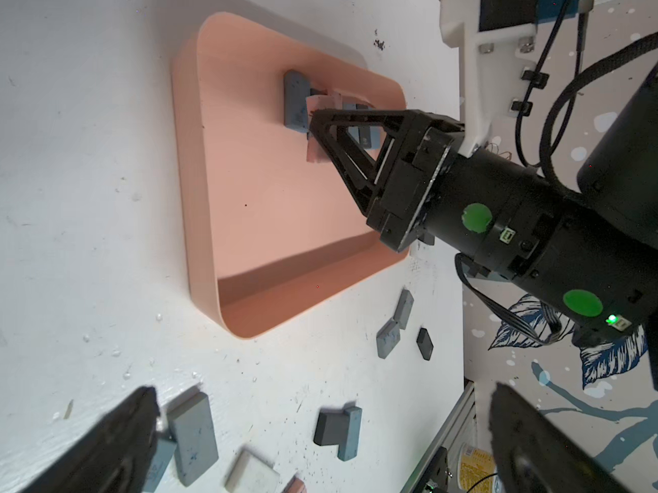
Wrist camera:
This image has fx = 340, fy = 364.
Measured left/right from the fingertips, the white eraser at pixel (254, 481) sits fifty millimetres to the left.
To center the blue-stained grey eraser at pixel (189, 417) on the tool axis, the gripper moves eighty-three millimetres to the left and one hundred twenty millimetres down.
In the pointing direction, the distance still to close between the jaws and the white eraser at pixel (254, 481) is seventy-nine millimetres.
